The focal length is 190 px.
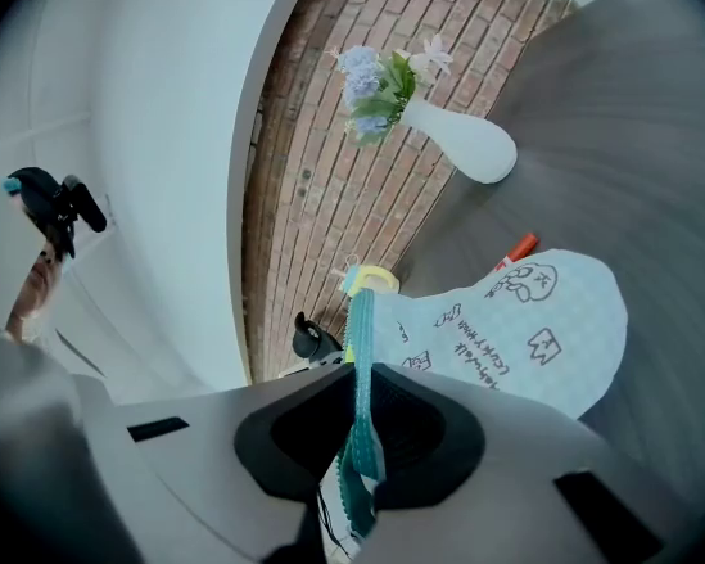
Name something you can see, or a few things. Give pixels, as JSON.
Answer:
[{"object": "pencil pouch", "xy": [525, 319]}]

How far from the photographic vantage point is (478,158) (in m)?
0.241

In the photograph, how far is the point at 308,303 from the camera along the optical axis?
1.011 meters

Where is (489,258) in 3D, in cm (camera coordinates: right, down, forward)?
(19.3, -3.0, 23.4)

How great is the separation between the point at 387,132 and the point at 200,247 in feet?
2.947

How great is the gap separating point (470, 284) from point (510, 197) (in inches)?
5.88

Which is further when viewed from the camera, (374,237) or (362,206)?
(374,237)

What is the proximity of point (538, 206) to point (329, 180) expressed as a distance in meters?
0.596

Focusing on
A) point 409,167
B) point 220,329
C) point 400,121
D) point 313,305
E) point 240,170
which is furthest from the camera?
point 220,329

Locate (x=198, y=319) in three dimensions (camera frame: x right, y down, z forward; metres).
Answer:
(-1.118, 0.283, 1.213)

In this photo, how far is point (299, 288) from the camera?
95.9 cm

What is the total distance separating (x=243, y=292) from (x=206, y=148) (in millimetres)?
816

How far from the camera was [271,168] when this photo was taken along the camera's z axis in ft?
2.041

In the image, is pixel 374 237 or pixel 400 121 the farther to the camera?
pixel 374 237

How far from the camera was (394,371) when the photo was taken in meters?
0.097

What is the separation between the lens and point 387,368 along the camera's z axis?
10.1cm

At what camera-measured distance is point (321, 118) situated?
488 mm

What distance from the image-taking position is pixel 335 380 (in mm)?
92
